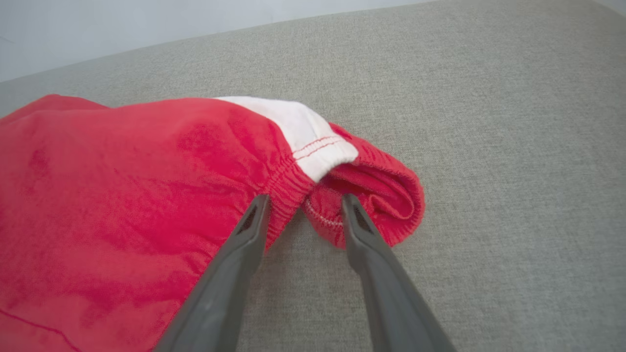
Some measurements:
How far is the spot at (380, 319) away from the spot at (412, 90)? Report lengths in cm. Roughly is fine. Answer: It comes to 16 cm.
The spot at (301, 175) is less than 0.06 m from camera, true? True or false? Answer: false
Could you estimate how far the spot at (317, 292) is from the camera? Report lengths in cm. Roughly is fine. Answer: Its depth is about 12 cm.
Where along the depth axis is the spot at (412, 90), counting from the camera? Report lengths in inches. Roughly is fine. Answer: Somewhere near 7 in.
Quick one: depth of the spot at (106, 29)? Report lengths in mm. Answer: I'd estimate 419 mm.
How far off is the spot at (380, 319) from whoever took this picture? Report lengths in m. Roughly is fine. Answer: Approximately 0.06 m.
